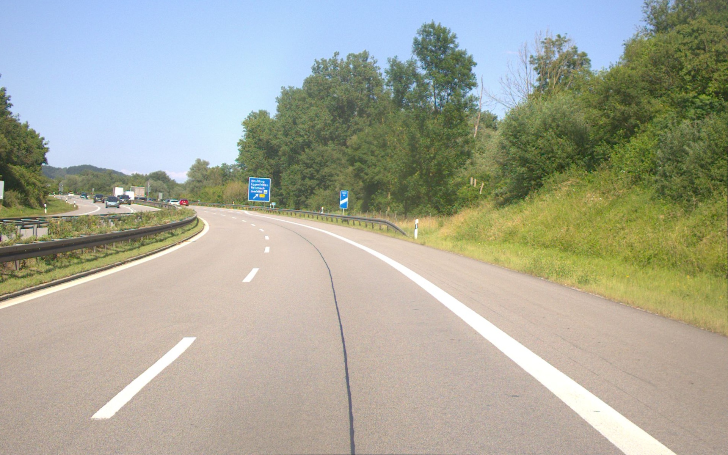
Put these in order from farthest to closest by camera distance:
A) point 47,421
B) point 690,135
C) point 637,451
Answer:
point 690,135
point 47,421
point 637,451

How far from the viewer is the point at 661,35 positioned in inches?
2253

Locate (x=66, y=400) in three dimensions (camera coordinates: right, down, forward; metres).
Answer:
(-2.34, 1.40, 10.30)

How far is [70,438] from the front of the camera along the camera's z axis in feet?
28.3

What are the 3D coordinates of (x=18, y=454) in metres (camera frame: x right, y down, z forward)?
(-2.16, 1.44, 8.16)

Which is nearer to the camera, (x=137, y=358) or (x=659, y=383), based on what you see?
(x=659, y=383)

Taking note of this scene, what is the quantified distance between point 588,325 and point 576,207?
36.0m

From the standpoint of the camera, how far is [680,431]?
8.82 meters

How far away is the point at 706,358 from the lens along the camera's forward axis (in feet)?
42.7

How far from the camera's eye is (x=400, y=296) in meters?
22.0

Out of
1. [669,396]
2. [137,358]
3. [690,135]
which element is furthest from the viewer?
[690,135]

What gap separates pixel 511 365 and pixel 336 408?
3.16m

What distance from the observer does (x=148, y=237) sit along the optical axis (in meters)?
46.6

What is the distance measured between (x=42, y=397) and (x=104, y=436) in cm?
207

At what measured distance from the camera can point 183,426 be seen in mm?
9041

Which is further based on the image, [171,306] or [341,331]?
[171,306]

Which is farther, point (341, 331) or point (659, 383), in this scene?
point (341, 331)

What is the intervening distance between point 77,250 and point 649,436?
25263 millimetres

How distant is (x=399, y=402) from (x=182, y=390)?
1.91 metres

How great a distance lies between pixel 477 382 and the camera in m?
11.3

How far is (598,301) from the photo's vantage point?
20.8 meters

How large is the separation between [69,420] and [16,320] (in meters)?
8.67

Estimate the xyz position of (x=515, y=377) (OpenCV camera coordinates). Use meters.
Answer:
(1.38, 1.37, 11.64)
